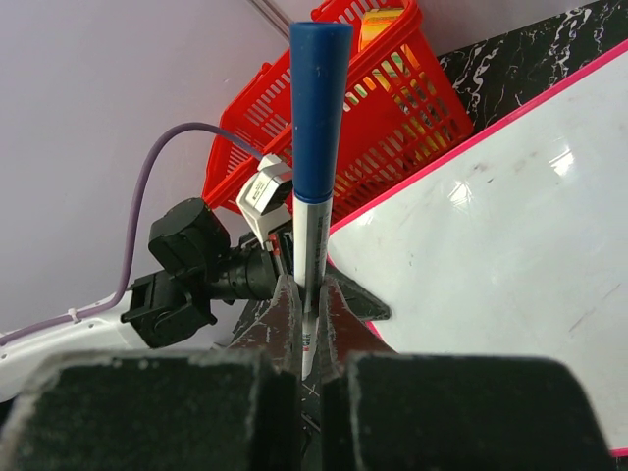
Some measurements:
The distance between the camera and the spot at pixel (60, 199) comes out to 0.687 meters.
A string stretched from the spot at pixel (499, 258) to the spot at pixel (60, 199) would measure 0.725 meters.
Behind the spot at pixel (300, 238), at a greater camera distance, sits the spot at pixel (282, 73), by 0.669 meters.
The depth of the spot at pixel (581, 426) is 0.030 meters.
Looking at the spot at pixel (349, 347) and the spot at pixel (499, 258), what sits nearer the lens is the spot at pixel (349, 347).
The distance from the spot at pixel (383, 186) to the spot at pixel (282, 73) is 0.329 meters.
